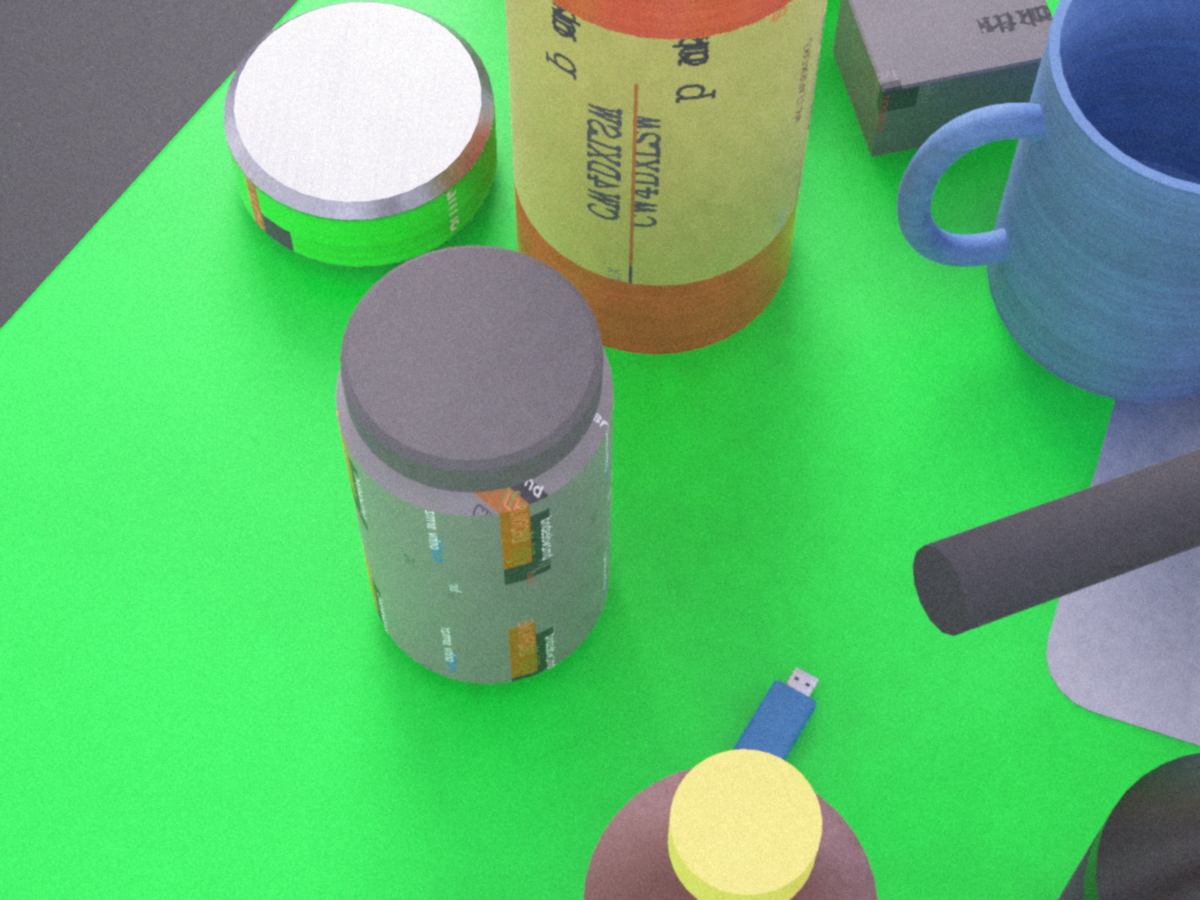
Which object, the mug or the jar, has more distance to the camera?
the mug
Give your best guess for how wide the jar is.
6.8 cm
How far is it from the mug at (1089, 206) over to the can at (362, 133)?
22.4 cm
